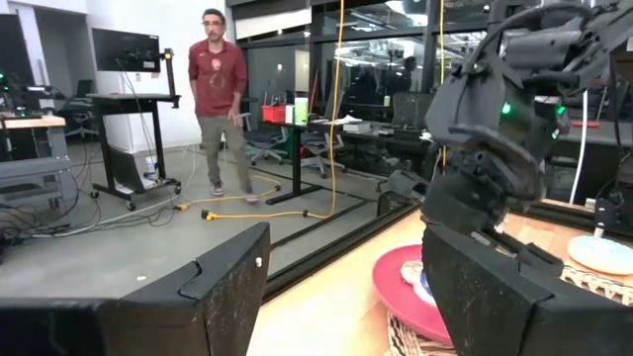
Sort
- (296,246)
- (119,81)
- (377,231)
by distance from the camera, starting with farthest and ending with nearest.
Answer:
1. (119,81)
2. (296,246)
3. (377,231)

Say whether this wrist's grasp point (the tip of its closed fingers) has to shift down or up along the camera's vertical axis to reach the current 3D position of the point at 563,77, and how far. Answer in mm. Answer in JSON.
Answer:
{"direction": "up", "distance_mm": 102}

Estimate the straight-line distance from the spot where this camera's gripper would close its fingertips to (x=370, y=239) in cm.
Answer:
46.6

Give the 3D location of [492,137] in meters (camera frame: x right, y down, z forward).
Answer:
(0.130, -0.033, 0.239)

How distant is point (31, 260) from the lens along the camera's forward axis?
6.569 feet

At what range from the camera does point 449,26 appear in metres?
3.530

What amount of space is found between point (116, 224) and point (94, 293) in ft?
3.087

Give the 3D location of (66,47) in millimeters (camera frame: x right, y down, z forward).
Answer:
(-3069, -1622, 3843)

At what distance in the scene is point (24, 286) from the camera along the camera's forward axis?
5.749ft

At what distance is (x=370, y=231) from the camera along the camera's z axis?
1.875 feet

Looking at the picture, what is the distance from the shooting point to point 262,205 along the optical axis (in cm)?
309.5

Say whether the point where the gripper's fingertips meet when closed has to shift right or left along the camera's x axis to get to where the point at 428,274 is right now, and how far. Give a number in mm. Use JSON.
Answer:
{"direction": "right", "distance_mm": 24}

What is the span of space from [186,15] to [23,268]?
3.799 meters

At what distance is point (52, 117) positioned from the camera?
7.685ft

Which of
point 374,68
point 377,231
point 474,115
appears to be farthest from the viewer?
point 374,68

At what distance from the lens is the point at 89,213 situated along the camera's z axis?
8.955 ft

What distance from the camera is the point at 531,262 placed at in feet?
0.898

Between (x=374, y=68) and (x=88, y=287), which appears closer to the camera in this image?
(x=88, y=287)

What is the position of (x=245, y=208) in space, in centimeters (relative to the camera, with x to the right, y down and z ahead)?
(-68.9, 25.0, 299.7)

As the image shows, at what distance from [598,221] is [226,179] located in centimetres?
351.5

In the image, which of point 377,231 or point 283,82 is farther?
point 283,82

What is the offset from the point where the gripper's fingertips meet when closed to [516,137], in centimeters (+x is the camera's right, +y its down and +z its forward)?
(15.1, -5.4, 14.9)

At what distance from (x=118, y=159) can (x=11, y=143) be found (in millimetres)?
760

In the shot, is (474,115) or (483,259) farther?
(474,115)

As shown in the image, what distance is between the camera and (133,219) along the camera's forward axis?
8.758 ft

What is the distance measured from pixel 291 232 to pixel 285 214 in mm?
375

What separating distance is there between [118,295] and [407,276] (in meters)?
1.795
